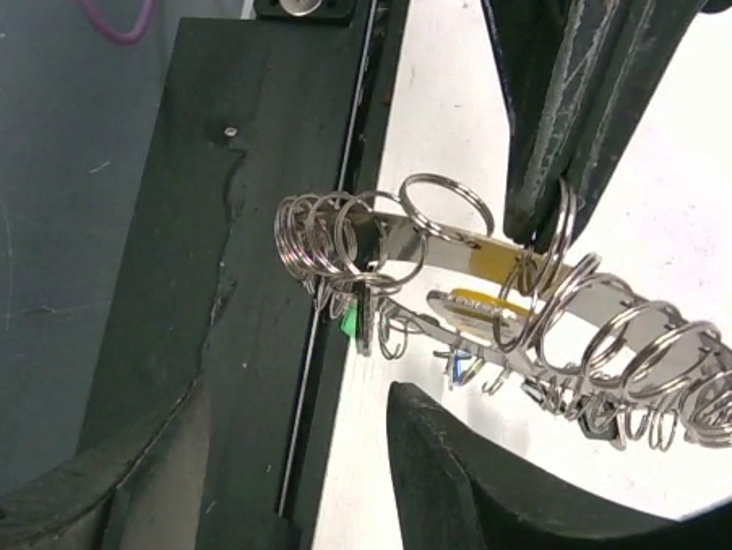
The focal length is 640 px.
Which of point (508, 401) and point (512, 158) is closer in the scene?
point (512, 158)

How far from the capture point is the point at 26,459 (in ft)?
1.241

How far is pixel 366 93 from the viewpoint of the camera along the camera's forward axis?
43.1cm

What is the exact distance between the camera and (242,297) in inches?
15.56

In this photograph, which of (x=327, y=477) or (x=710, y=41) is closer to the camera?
(x=327, y=477)

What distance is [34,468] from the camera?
37.6cm

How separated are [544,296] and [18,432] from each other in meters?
0.369

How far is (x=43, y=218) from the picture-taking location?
1.390 feet

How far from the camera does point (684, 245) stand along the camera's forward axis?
381 millimetres

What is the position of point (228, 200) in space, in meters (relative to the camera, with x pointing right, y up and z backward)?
(-0.090, 0.048, -0.413)

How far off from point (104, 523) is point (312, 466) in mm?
308

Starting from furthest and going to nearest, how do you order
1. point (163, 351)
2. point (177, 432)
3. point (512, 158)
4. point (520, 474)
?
1. point (163, 351)
2. point (512, 158)
3. point (177, 432)
4. point (520, 474)

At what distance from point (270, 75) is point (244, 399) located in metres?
0.217

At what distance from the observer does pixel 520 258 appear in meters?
0.136

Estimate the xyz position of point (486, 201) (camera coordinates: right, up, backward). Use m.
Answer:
(0.072, 0.044, -0.399)

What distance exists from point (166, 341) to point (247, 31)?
221 millimetres

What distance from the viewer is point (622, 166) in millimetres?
398
